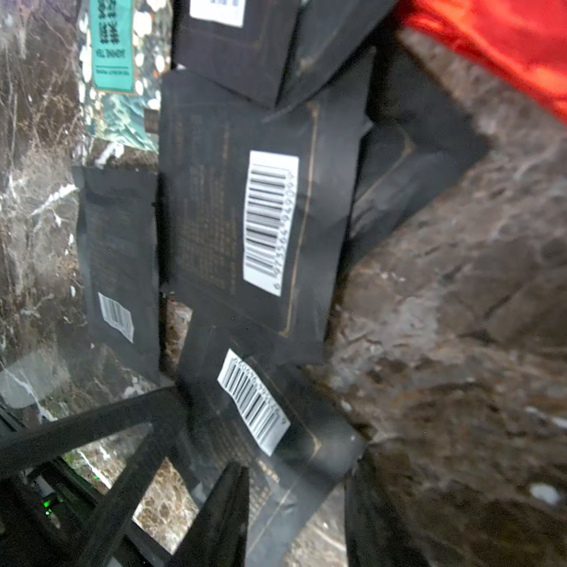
<question>how much to move the arm left or right and up or down so it lines up with the black sachet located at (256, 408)</question>
<answer>left by 1.4 centimetres / up by 0.0 centimetres</answer>
<question>If we only count the gripper's forward direction, how far is the black sachet from the fingertips?</question>
<answer>around 2.3 centimetres</answer>
